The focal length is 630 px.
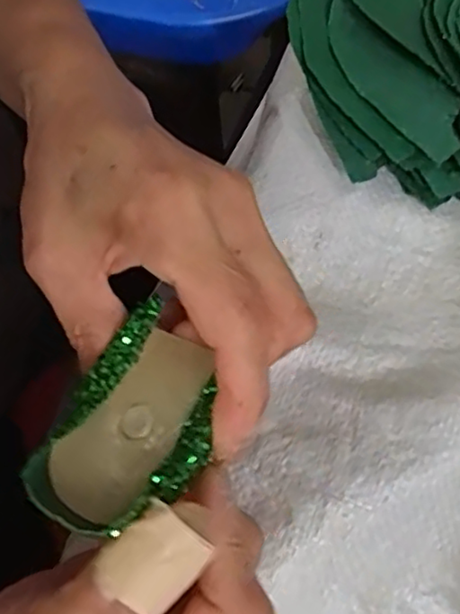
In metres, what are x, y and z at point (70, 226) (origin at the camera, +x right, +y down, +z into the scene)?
(-0.049, -0.025, 0.191)

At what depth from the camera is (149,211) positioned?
0.558 ft

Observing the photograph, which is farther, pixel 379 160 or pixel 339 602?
pixel 379 160

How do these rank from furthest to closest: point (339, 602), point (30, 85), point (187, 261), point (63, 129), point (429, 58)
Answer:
point (429, 58) → point (339, 602) → point (30, 85) → point (63, 129) → point (187, 261)

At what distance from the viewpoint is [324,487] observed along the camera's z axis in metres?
0.24

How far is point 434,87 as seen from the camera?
0.27 meters

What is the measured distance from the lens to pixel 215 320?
0.17m

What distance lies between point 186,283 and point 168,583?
7.4 centimetres

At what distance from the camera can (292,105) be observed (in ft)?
1.00

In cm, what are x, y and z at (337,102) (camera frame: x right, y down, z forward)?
(4.8, -9.1, 27.9)

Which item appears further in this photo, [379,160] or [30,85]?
[379,160]

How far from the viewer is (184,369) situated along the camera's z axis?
19.1 cm

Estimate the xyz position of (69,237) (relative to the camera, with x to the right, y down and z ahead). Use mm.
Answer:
(-50, -21, 193)

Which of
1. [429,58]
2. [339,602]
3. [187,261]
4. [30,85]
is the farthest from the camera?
[429,58]

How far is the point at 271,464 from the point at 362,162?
13.6 cm

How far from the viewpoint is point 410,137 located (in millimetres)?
272

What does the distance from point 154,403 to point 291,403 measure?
3.48 inches

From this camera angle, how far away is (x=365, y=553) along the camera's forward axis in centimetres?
24.2

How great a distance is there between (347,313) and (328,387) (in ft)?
0.12

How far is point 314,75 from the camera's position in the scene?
0.923ft

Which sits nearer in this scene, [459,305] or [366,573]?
[366,573]

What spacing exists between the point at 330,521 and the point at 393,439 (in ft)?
0.12

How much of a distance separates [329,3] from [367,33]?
2.6 centimetres
